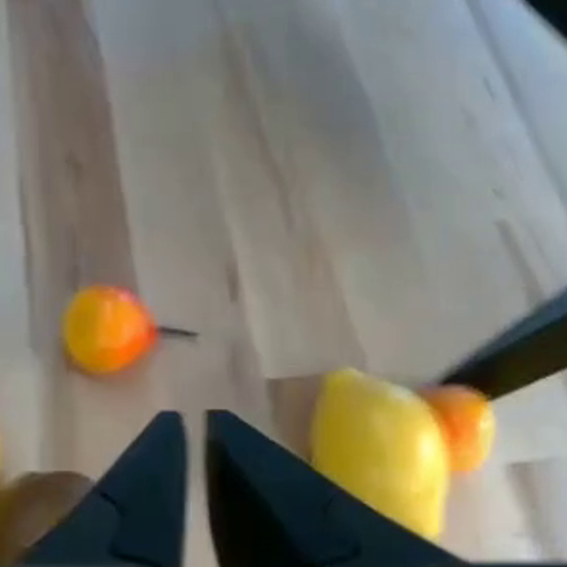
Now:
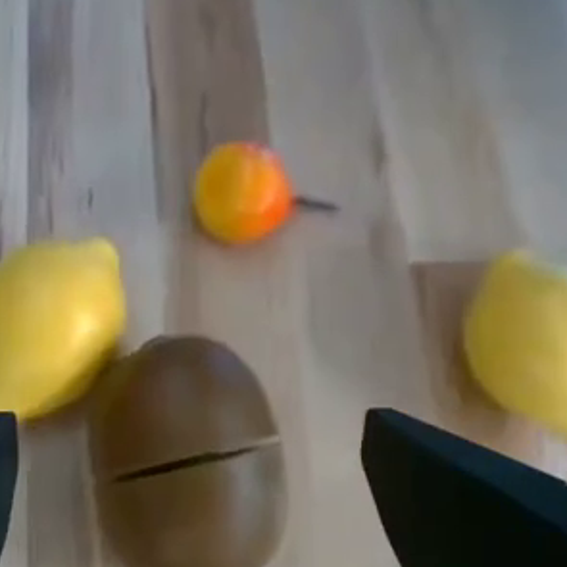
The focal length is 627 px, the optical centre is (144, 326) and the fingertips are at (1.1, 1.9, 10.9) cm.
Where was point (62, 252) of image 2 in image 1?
out of view
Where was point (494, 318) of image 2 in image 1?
[331, 430]
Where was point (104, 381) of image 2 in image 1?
out of view
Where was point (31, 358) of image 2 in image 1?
out of view
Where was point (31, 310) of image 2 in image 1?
out of view
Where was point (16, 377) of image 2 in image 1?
out of view
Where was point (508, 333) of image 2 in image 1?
[343, 444]
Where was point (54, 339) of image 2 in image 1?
out of view
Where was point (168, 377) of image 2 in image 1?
[32, 516]
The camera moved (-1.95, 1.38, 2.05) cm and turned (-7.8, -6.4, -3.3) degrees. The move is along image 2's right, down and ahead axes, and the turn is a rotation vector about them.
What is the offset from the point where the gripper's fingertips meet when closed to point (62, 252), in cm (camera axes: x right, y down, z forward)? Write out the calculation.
Match in image 1: out of view, so can't triangulate
Depth by eye ≈ 17.6 cm
Right of the camera = (x - centre x) × depth / focal length = (62 - 144) × 17.6 / 627 = -2.3 cm
Down from the camera = (y - centre y) × depth / focal length = (252 - 326) × 17.6 / 627 = -2.1 cm
From the fingertips = (right, down, depth) - fingertips = (-2.3, -2.1, 17.6) - (1.1, 1.9, 10.9) = (-3.4, -4.0, 6.7) cm
Between the fingers? no
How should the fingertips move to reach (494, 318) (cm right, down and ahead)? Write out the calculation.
Match in image 1: (331, 430)
Lens distortion: small
With the camera's turn undone = (331, 430) rotated by (7.8, 6.4, 3.3) degrees = (403, 359)
Shift in x = 403 - 494 = -91 px
Pixels from centre = 403 - 144 = 259 px
Depth = (focal length × move right - pixels from centre × move ahead) / shift = (627 × (-1.95) - 259 × 2.05) / (-91) = (-1222.65 - 530.95) / (-91) = -1753.6 / (-91) = 19.3 cm
Right of the camera = (x - centre x) × depth / focal length = (494 - 144) × 19.3 / 627 = 10.8 cm
Down from the camera = (y - centre y) × depth / focal length = (318 - 326) × 19.3 / 627 = -0.2 cm
From the fingertips = (right, down, depth) - fingertips = (10.8, -0.2, 19.3) - (1.1, 1.9, 10.9) = (9.7, -2.1, 8.4) cm
Between the fingers? no
